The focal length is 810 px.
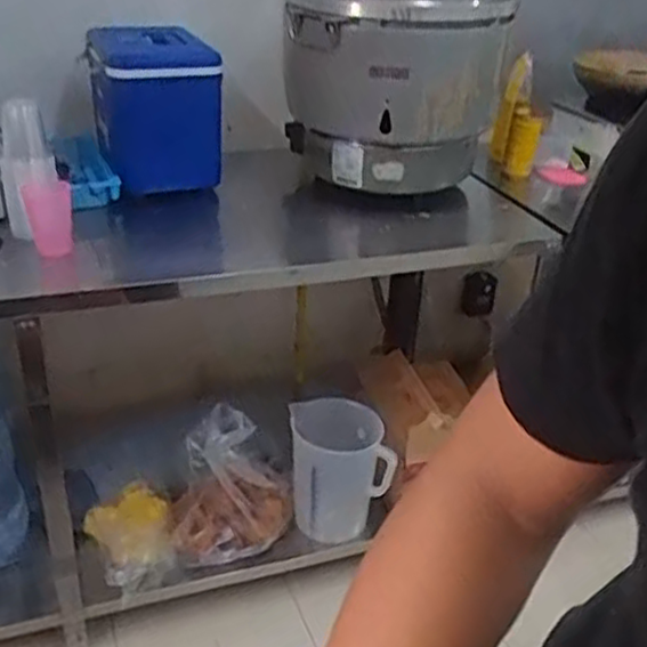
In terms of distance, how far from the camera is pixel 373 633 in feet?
1.403

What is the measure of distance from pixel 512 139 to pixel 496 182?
0.411 ft

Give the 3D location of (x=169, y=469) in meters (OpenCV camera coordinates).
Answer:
(-0.389, 0.370, 2.053)

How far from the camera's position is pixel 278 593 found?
1774mm

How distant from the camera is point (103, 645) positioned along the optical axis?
1.643 meters

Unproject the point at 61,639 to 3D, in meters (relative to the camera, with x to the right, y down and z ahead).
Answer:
(-0.526, 0.634, 1.622)

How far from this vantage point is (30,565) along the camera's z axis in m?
1.784

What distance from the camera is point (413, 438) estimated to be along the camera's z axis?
5.705ft

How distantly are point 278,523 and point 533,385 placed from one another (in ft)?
4.754

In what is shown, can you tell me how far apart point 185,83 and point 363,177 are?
15.42 inches

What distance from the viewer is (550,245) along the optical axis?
1564 mm

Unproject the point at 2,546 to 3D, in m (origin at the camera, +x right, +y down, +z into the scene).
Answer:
(-0.675, 0.469, 1.711)

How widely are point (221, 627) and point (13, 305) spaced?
85.8cm

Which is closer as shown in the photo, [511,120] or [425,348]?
[511,120]

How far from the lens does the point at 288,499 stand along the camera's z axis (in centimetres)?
176.1

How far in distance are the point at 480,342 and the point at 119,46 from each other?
1521 millimetres

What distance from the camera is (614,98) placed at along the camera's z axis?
2028 millimetres

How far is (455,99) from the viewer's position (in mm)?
1521

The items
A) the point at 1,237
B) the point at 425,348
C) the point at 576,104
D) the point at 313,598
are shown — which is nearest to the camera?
the point at 1,237

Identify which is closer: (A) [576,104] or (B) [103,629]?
(B) [103,629]

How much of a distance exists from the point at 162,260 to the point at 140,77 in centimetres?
35.4

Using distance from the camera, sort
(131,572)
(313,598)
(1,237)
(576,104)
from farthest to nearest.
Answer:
1. (576,104)
2. (313,598)
3. (131,572)
4. (1,237)
